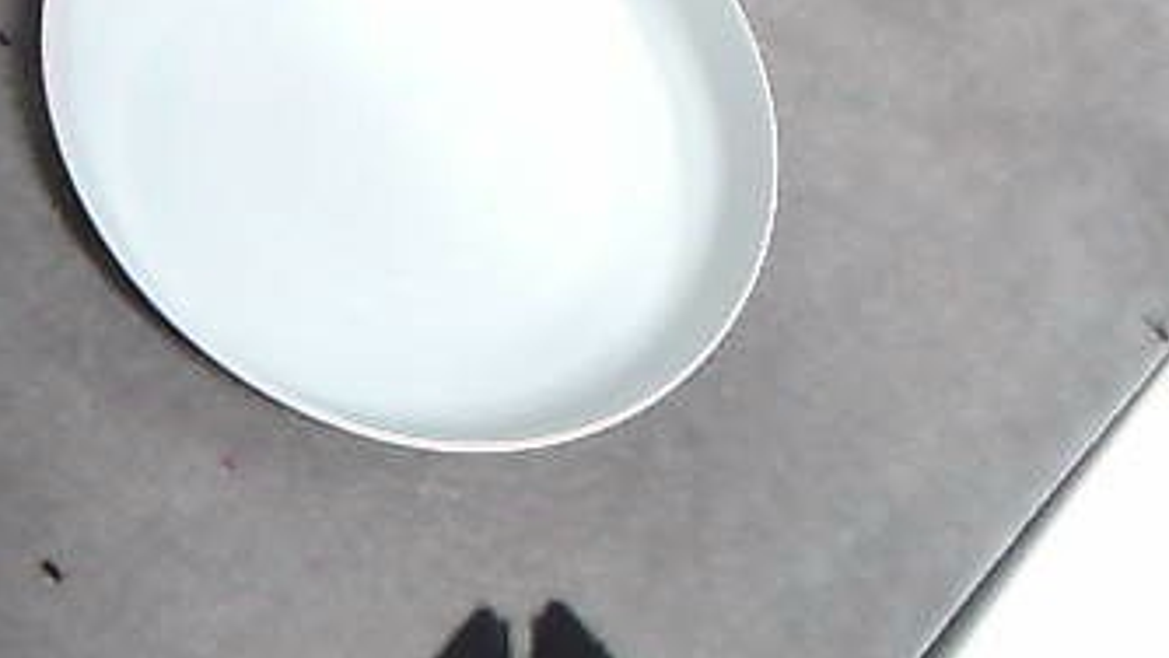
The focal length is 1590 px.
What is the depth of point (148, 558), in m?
0.337
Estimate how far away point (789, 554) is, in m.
0.397
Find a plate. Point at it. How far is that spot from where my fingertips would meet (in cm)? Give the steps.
Where the fingertips would meet: pixel (535, 652), depth ≈ 12.3 cm
Plate: pixel (411, 99), depth ≈ 39.9 cm
Forward = object depth - fingertip depth = 39.9 - 12.3 = 27.6 cm
Right of the fingertips ≈ -2.9 cm
Down from the fingertips ≈ -7.3 cm
Distance = sqrt(forward^2 + right^2 + down^2) = sqrt(27.6^2 + (-2.9)^2 + (-7.3)^2) = 28.7 cm
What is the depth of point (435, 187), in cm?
39.3
